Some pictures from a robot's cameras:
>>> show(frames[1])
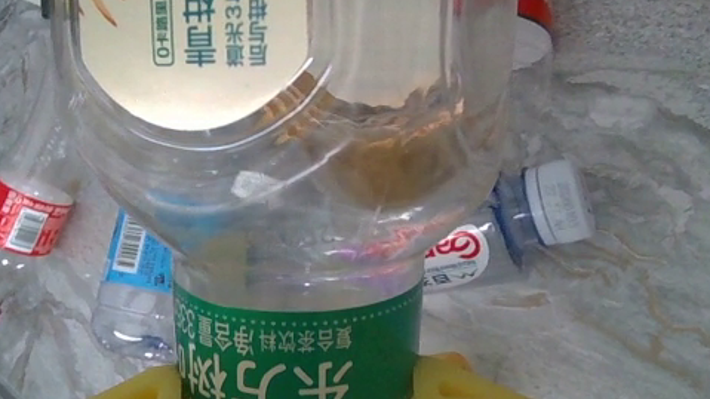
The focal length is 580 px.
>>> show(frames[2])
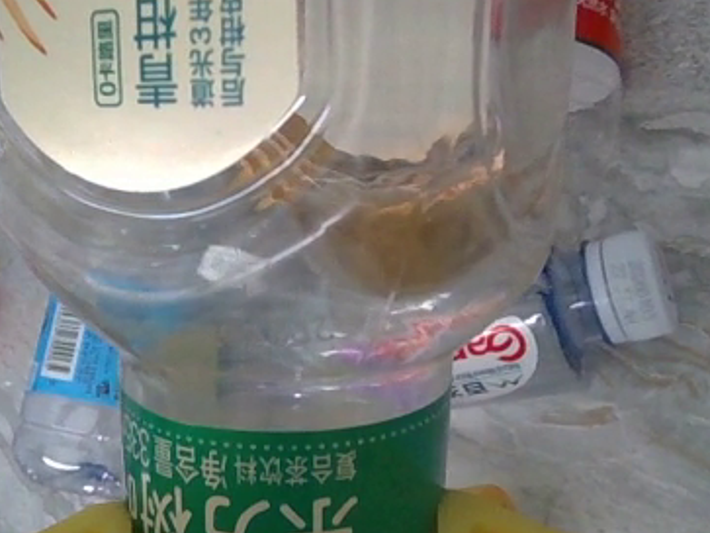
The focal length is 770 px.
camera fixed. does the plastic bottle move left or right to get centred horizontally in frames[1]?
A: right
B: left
A
